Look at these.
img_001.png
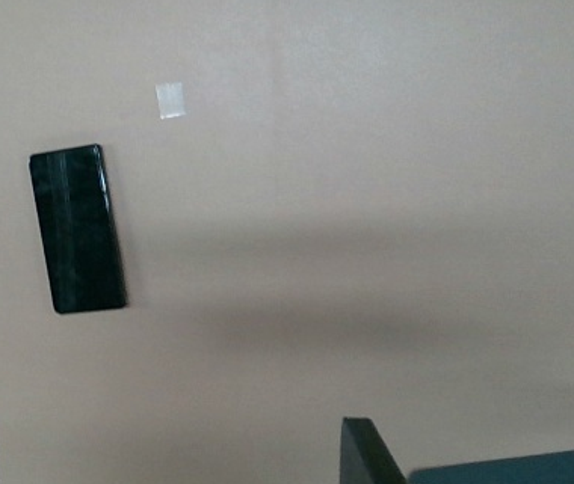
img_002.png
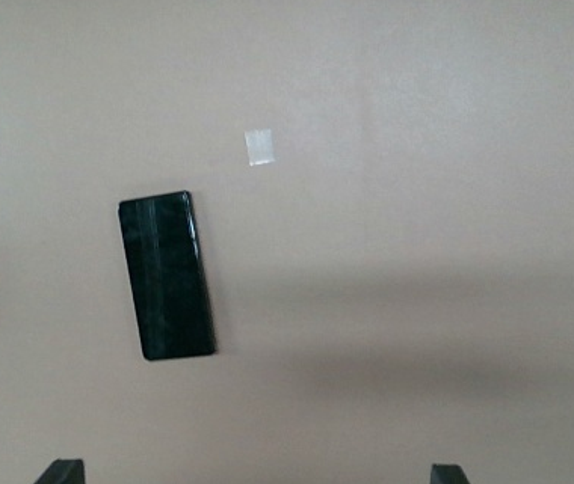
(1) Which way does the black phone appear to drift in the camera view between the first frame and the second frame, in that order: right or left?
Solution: right
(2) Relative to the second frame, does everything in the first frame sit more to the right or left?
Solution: left
